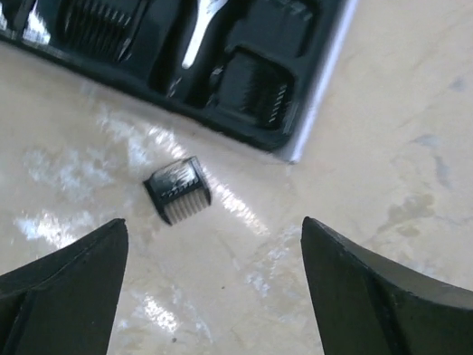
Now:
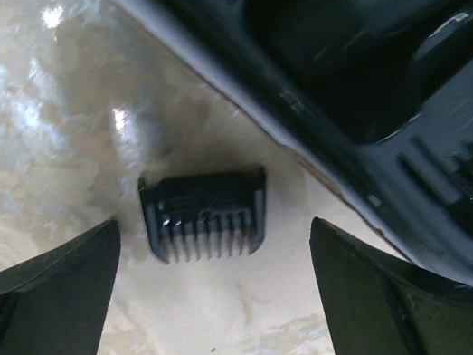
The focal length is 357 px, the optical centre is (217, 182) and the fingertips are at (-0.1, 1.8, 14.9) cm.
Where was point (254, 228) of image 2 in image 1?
[202, 185]
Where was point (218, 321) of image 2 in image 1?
[215, 261]
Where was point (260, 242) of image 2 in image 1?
[209, 194]
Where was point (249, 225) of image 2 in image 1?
[198, 184]
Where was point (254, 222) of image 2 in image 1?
[200, 182]
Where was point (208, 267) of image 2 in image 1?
[194, 222]
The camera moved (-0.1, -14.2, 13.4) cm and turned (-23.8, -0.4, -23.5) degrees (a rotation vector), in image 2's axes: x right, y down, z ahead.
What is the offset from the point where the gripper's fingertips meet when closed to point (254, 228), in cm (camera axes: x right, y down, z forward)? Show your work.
In image 1: (202, 185)
Lens distortion: small
With the camera's turn undone = (202, 185) rotated by (23.8, 0.4, 23.5) degrees = (236, 26)
Shift in y = 26 - 228 = -202 px
Pixels from centre = 26 - 182 = -156 px
Depth = (focal length × move down - pixels from centre × move ahead) / shift = (357 × (-14.2) - (-156) × 13.4) / (-202) = (-5069.4 - (-2090.4)) / (-202) = -2979 / (-202) = 14.7 cm
Right of the camera = (x - centre x) × depth / focal length = (254 - 217) × 14.7 / 357 = 1.5 cm
Down from the camera = (y - centre y) × depth / focal length = (228 - 182) × 14.7 / 357 = 1.9 cm
From the fingertips = (right, down, depth) - fingertips = (1.5, 1.9, 14.7) - (-0.1, 1.8, 14.9) = (1.6, 0.1, -0.2) cm
Between the fingers? yes
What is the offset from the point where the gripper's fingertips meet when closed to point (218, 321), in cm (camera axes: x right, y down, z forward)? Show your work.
In image 1: (215, 261)
Lens distortion: small
With the camera's turn undone = (215, 261) rotated by (23.8, 0.4, 23.5) degrees = (217, 108)
Shift in y = 108 - 321 = -213 px
Pixels from centre = 108 - 182 = -74 px
Depth = (focal length × move down - pixels from centre × move ahead) / shift = (357 × (-14.2) - (-74) × 13.4) / (-213) = (-5069.4 - (-991.6)) / (-213) = -4077.8 / (-213) = 19.1 cm
Right of the camera = (x - centre x) × depth / focal length = (218 - 217) × 19.1 / 357 = 0.1 cm
Down from the camera = (y - centre y) × depth / focal length = (321 - 182) × 19.1 / 357 = 7.4 cm
From the fingertips = (right, down, depth) - fingertips = (0.1, 7.4, 19.1) - (-0.1, 1.8, 14.9) = (0.2, 5.6, 4.2) cm
Between the fingers? no
